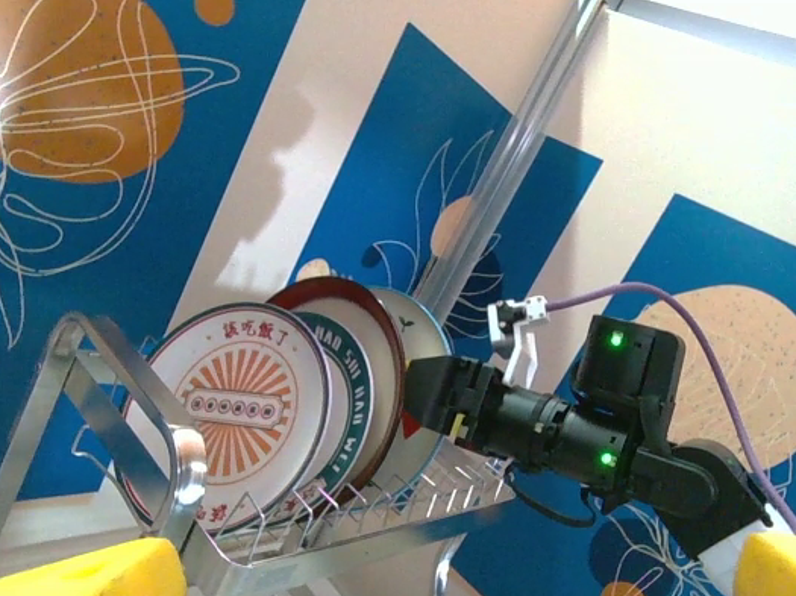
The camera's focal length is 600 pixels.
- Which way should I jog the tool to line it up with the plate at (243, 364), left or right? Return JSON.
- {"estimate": "left"}
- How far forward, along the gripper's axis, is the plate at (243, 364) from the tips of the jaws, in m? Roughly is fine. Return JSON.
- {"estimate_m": 0.34}
